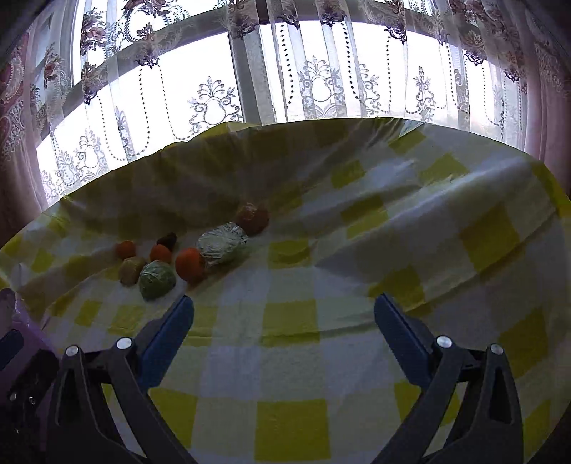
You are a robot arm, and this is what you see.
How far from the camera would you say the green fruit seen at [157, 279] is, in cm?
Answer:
26.2
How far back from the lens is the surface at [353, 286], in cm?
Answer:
23.3
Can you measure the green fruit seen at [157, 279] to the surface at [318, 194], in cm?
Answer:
27.1
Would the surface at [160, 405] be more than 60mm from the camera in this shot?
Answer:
yes
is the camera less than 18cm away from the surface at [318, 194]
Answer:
no
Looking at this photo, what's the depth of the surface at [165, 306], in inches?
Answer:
9.8
